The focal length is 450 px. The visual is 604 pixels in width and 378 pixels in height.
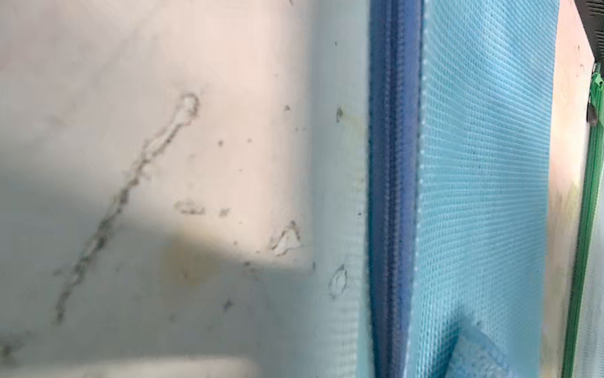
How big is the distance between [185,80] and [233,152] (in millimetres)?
16

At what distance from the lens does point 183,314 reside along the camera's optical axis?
3.63 inches

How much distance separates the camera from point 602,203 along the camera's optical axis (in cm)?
40.5

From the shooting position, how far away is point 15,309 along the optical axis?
0.243ft

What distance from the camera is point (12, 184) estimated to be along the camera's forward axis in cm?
7.3

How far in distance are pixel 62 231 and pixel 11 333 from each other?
0.014m

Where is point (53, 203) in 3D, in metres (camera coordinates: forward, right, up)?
(0.076, -0.036, -0.002)

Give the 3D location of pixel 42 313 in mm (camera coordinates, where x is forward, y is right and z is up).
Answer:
(76, -37, -17)

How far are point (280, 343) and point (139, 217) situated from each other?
1.76 inches

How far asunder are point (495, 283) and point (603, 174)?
301 millimetres

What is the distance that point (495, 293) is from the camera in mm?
183

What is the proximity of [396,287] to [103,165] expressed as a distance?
0.060 metres

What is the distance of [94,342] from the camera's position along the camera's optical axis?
82mm

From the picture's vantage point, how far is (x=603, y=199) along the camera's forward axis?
41.5 centimetres

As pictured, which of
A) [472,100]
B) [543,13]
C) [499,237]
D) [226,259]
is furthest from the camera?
[543,13]

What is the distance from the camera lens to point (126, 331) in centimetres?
8.5

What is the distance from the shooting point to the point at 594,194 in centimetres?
35.5

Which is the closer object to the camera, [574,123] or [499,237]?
[499,237]

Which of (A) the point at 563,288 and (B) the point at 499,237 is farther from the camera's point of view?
(A) the point at 563,288

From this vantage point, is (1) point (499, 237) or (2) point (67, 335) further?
(1) point (499, 237)

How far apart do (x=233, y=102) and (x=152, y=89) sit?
0.66 inches

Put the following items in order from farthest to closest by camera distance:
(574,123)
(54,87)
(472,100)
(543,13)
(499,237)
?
1. (574,123)
2. (543,13)
3. (499,237)
4. (472,100)
5. (54,87)

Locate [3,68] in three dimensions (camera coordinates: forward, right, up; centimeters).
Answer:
(7.1, -4.0, 1.6)
